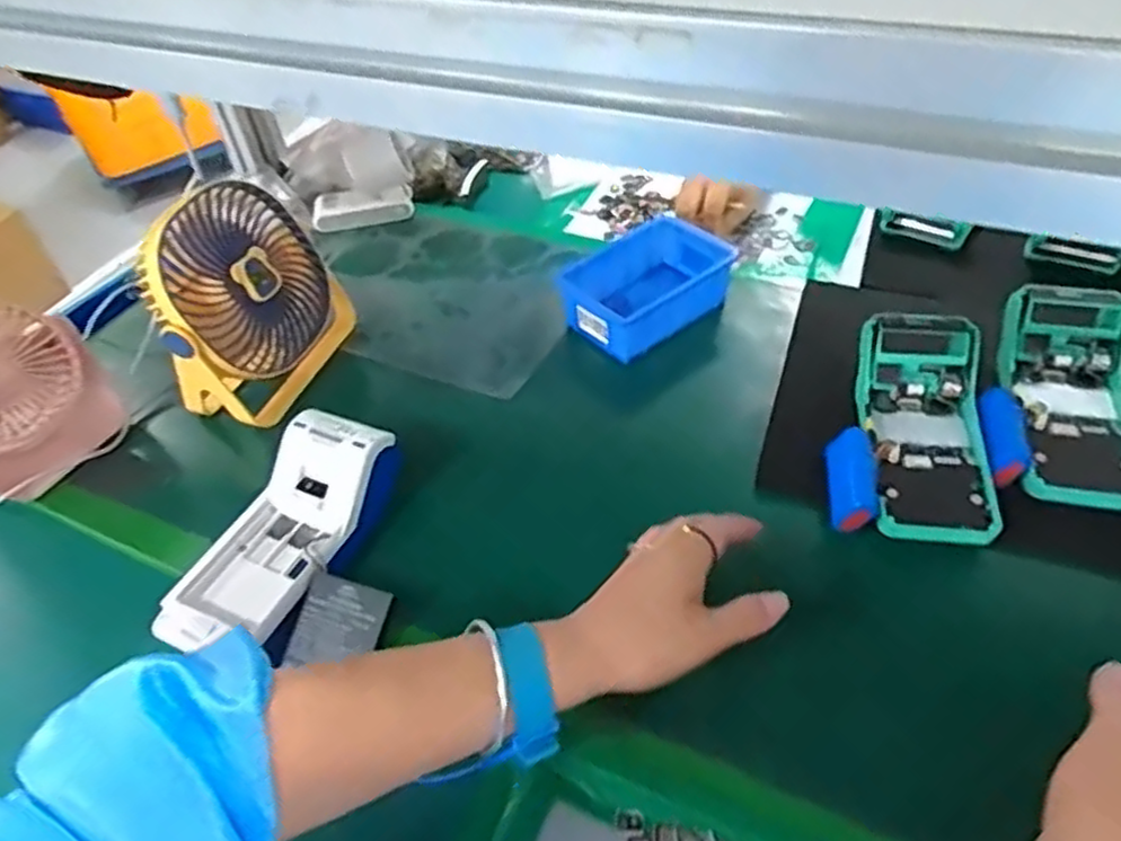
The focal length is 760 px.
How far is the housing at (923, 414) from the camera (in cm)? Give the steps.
Opposite edges: (917, 313), (917, 542)
Actual size ≈ 16.0 cm
Size in pixels = 542 - 313 = 229 px
Depth = focal length · actual size / size in pixels = 760 · 16.0 / 229 = 53.1 cm
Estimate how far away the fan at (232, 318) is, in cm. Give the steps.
Opposite edges: (170, 207), (296, 400)
Actual size ≈ 19.1 cm
Size in pixels = √((296 - 170)² + (400 - 207)²) = 230 px
Depth = focal length · actual size / size in pixels = 760 · 19.1 / 230 = 63.1 cm
